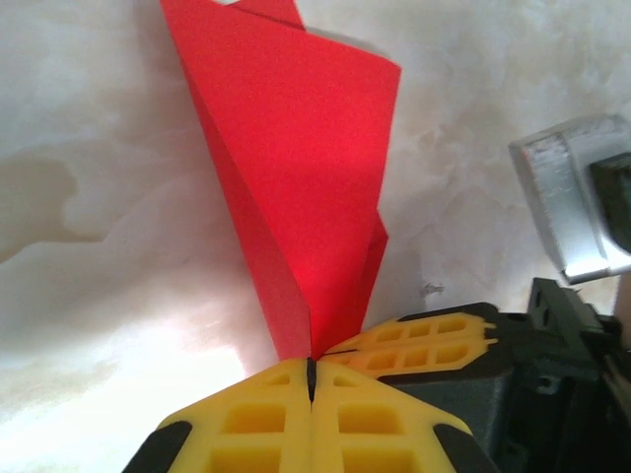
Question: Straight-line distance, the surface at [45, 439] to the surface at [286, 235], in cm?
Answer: approx. 9.6 cm

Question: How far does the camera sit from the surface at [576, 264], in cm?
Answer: approx. 10.1 cm

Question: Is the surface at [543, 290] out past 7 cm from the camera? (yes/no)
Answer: yes

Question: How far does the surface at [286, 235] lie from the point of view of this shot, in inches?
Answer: approx. 5.5 in

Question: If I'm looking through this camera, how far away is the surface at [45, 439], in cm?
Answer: approx. 11.3 cm

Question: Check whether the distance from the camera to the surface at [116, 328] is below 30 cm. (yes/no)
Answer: yes

